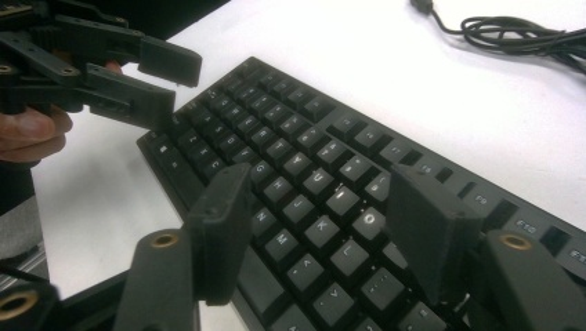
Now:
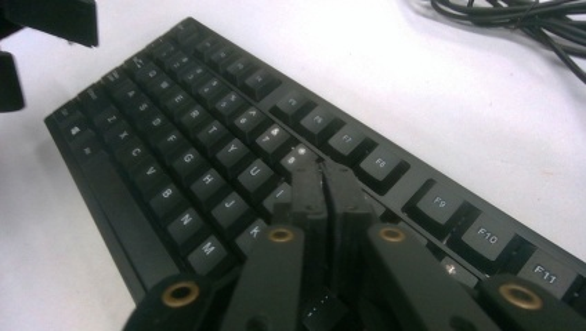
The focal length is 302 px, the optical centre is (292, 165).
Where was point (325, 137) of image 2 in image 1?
[377, 149]
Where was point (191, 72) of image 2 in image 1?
[257, 100]
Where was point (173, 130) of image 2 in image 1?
[244, 147]
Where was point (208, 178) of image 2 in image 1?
[278, 184]
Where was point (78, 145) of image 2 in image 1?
[166, 160]
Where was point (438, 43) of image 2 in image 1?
[472, 70]
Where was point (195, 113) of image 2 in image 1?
[263, 133]
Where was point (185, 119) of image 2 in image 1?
[255, 138]
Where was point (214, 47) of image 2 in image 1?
[275, 80]
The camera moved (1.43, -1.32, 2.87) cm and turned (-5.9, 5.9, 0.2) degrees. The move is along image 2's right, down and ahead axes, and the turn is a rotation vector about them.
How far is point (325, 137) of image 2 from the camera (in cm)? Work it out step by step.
Match in image 1: (377, 149)
Lens distortion: small
Without the rotation = (377, 149) rotated by (5.9, -5.9, -0.2) degrees = (345, 118)
Shift in x = 345 − 325 = 20 px
Pixels from centre = 345 − 292 = 53 px
Depth = (focal length × move right − pixels from centre × move ahead) ÷ shift = (302 × 1.43 − 53 × 2.87) ÷ 20 = (431.86 − 152.11) ÷ 20 = 279.75 ÷ 20 = 14.0 cm
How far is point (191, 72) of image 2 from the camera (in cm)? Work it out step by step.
Match in image 1: (257, 100)
Lens distortion: small
Without the rotation = (257, 100) rotated by (5.9, -5.9, -0.2) degrees = (223, 65)
Shift in x = 223 − 191 = 32 px
Pixels from centre = 223 − 292 = -69 px
Depth = (focal length × move right − pixels from centre × move ahead) ÷ shift = (302 × 1.43 − (-69) × 2.87) ÷ 32 = (431.86 − (-198.03)) ÷ 32 = 629.89 ÷ 32 = 19.7 cm
